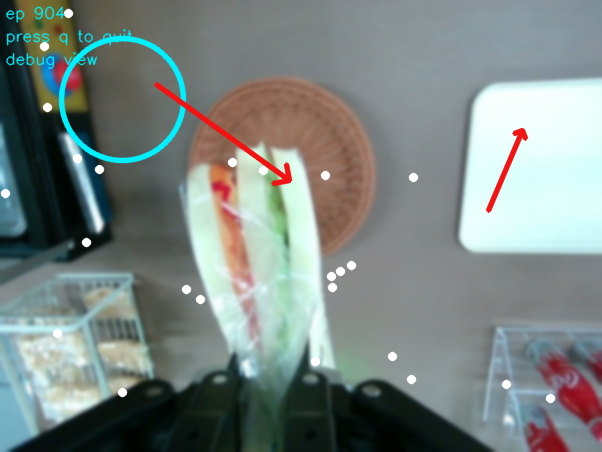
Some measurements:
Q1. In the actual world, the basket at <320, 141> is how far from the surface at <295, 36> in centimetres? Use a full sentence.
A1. The basket at <320, 141> and the surface at <295, 36> are 15.8 centimetres apart.

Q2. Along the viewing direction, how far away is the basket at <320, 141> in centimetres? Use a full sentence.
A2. The camera is separated from the basket at <320, 141> by 57.9 centimetres.

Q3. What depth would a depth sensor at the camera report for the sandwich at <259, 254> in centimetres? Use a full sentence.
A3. Seen from the camera, the sandwich at <259, 254> lies at a depth of 15.4 centimetres.

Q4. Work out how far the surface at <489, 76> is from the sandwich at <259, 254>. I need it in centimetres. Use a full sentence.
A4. A string stretched from the surface at <489, 76> to the sandwich at <259, 254> would measure 53.1 centimetres.

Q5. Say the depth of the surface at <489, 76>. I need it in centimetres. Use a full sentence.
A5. As far as I can tell, the surface at <489, 76> is 53.0 centimetres from the camera.

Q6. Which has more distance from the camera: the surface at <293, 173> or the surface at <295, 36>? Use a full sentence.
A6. In terms of distance to the camera, between the surface at <295, 36> and the surface at <293, 173> the larger belongs to the surface at <295, 36>.

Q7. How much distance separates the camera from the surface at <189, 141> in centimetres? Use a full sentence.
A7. The surface at <189, 141> lies at roughly 62.1 centimetres from the camera.

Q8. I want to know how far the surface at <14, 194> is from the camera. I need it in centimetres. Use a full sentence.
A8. Relative to the camera, the surface at <14, 194> sits at a depth of 54.4 centimetres.

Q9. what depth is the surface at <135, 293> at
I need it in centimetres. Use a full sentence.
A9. The range from the camera to the surface at <135, 293> is 74.3 centimetres.

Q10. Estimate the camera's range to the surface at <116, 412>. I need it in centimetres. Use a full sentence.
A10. In this image, the depth of the surface at <116, 412> is roughly 9.8 centimetres.

